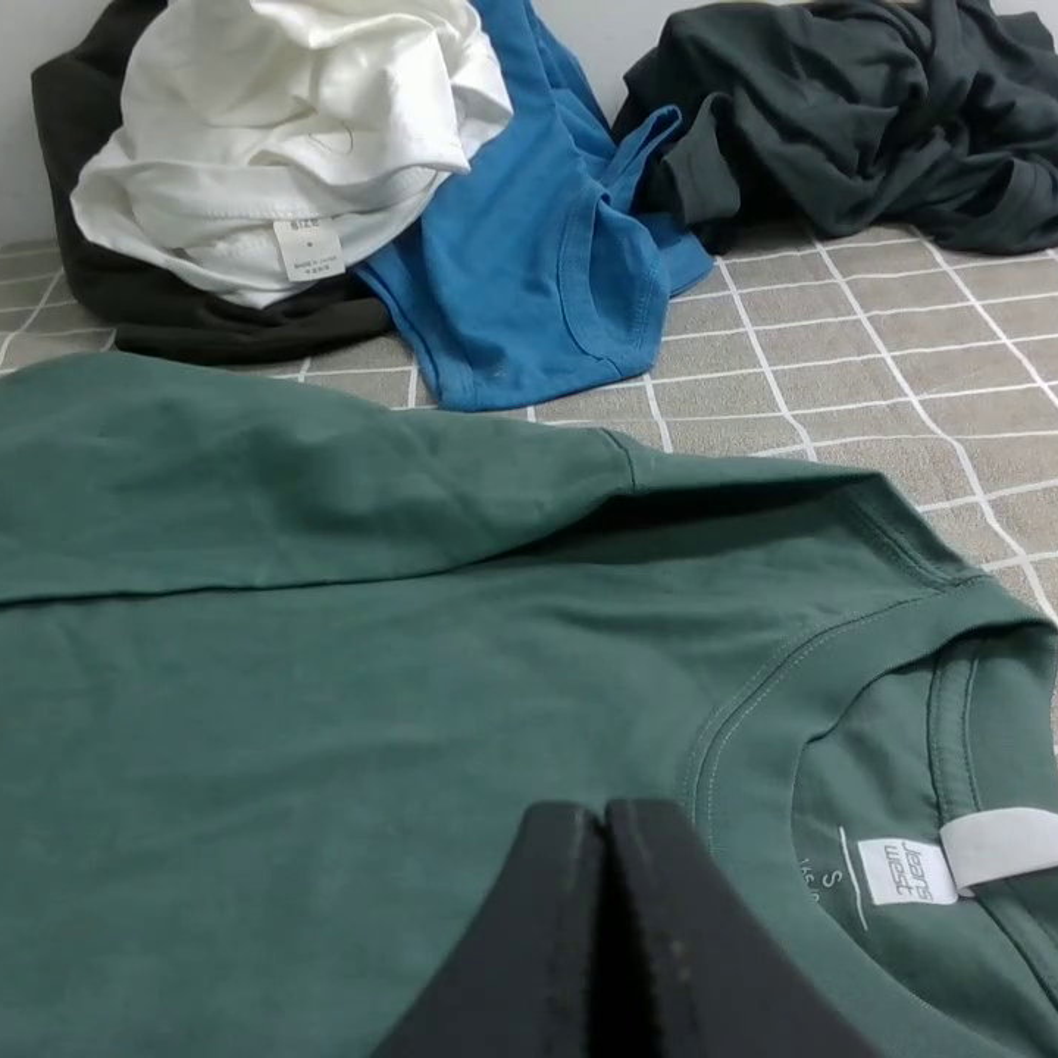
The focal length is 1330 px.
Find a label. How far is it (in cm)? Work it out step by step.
Location: (907, 872)
Opposite edges: (864, 872), (949, 872)
Apparent size = 949 - 864 = 85 px
Real size ≈ 2.0 cm
Distance = focal length * real size / apparent size = 1330 * 2.0 / 85 = 31.3 cm
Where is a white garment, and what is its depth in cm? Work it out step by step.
Location: (306, 108)
Opposite edges: (99, 153), (472, 153)
Apparent size = 472 - 99 = 373 px
Real size ≈ 17.7 cm
Distance = focal length * real size / apparent size = 1330 * 17.7 / 373 = 63.1 cm
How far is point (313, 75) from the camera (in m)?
0.582
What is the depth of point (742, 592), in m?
0.415
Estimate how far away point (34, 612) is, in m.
0.449
